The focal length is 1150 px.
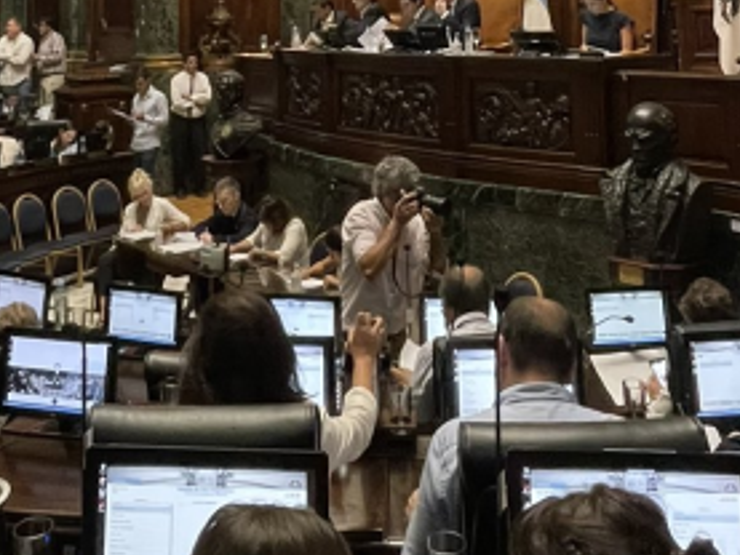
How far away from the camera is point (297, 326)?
4.84 metres

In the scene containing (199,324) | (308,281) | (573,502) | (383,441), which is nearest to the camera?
(573,502)

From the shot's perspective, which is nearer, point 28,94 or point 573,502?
point 573,502

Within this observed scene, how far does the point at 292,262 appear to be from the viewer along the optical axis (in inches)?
298

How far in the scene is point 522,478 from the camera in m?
2.18

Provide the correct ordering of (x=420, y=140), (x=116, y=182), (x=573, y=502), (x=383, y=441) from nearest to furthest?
1. (x=573, y=502)
2. (x=383, y=441)
3. (x=420, y=140)
4. (x=116, y=182)

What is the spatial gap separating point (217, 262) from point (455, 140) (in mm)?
2279

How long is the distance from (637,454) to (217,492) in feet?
2.67

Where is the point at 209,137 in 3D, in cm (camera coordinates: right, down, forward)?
(-180, -156, 1283)

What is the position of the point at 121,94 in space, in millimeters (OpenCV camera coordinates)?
(-2962, -2163, 13640)

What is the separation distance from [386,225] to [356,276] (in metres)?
0.31

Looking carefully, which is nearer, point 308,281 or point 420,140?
point 308,281

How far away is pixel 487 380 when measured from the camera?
382 centimetres

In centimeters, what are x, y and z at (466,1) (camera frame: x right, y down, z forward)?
(86, -249, 1054)

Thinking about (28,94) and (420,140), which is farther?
(28,94)

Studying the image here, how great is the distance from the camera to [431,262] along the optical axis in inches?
240

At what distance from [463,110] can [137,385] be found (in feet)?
15.9

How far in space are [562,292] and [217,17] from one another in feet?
23.7

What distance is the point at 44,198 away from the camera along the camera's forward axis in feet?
35.5

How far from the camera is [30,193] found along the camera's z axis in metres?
10.7

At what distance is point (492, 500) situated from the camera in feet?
7.69

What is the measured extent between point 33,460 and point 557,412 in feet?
5.81

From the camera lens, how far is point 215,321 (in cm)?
281
